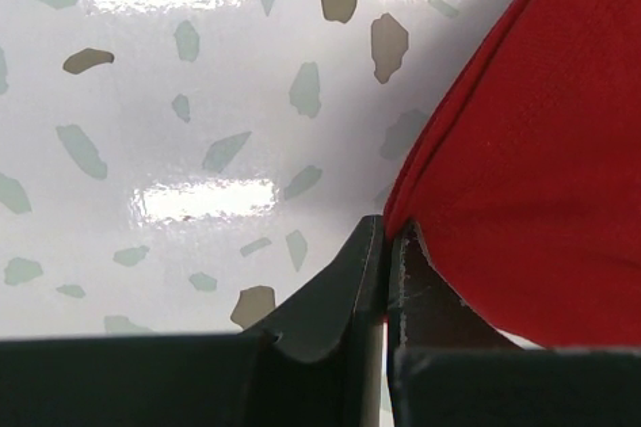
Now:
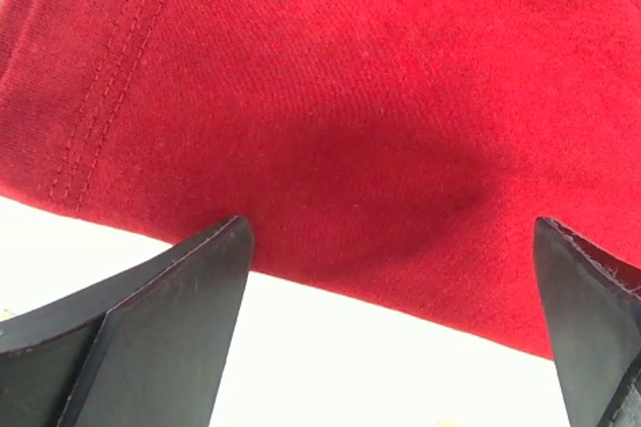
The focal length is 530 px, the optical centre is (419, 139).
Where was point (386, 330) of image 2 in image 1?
out of view
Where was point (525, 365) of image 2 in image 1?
out of view
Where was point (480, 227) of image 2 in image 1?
hidden
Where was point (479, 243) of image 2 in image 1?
hidden
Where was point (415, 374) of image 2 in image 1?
out of view
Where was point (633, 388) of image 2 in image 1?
on the gripper
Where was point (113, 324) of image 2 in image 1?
on the gripper
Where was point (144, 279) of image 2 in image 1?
on the gripper
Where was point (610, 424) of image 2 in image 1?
on the gripper
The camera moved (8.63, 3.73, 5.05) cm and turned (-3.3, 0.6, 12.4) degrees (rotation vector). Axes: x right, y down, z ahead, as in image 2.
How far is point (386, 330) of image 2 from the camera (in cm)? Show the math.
Match in image 1: out of view, so can't triangulate
Depth ≈ 18.2 cm
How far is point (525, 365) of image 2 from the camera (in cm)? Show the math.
Match in image 1: out of view, so can't triangulate
Depth ≈ 20.3 cm
